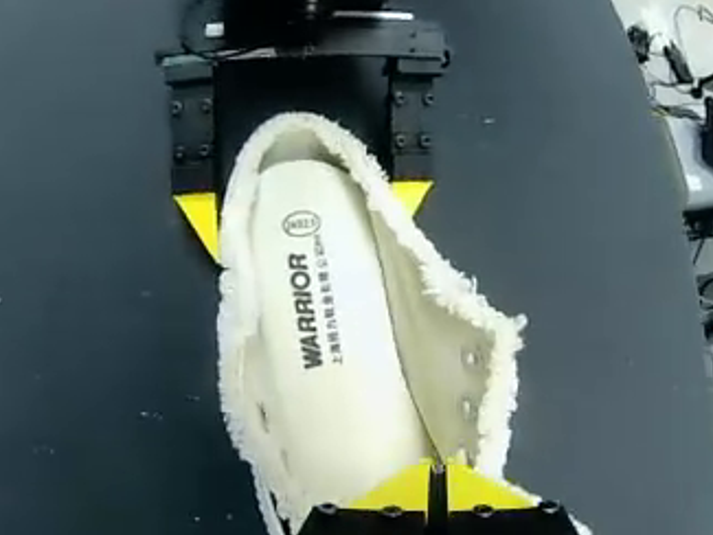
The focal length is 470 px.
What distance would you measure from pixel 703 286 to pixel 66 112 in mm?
1282

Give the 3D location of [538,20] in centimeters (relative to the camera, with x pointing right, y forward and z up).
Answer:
(12.4, 28.5, 18.4)

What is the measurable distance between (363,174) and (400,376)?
0.091 metres

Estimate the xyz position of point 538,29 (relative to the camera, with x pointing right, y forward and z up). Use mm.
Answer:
(122, 283, 174)

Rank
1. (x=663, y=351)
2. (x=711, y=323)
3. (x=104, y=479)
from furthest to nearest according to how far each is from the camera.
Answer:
(x=711, y=323), (x=663, y=351), (x=104, y=479)

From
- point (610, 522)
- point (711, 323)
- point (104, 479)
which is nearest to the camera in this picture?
point (104, 479)

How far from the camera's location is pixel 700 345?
26.5 cm

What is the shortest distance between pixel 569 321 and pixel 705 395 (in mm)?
143

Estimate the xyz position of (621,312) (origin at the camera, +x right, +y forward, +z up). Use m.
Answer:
(0.166, 0.257, -0.027)

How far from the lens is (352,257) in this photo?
21.0 centimetres

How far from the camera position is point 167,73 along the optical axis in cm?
18.3

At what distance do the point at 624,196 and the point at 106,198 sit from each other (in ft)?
1.038

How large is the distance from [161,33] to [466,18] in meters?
0.196

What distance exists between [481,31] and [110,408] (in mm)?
313

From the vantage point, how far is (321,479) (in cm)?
19.6

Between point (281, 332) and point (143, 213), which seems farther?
point (143, 213)

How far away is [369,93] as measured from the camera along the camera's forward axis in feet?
0.828

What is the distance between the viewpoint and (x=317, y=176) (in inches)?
8.35

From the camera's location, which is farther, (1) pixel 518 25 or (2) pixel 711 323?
(2) pixel 711 323

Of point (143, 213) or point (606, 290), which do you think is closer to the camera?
point (143, 213)

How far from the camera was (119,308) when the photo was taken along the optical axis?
21.3 centimetres

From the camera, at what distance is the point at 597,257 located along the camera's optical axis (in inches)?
10.22

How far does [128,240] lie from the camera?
219mm
